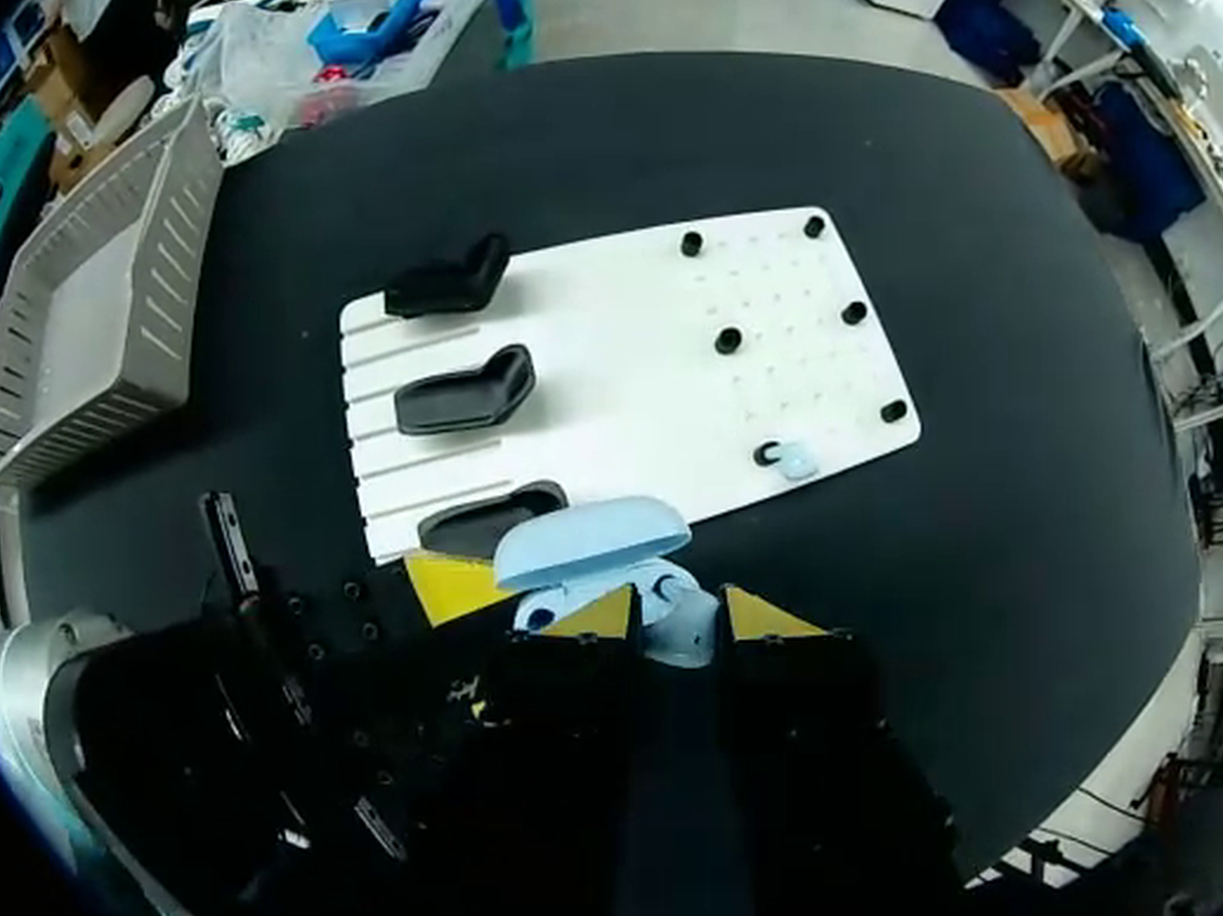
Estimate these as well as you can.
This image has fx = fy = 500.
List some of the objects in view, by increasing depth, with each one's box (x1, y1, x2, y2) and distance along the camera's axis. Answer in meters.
white plastic board: [340, 208, 921, 562], 0.253 m
cardboard box: [996, 87, 1079, 165], 1.421 m

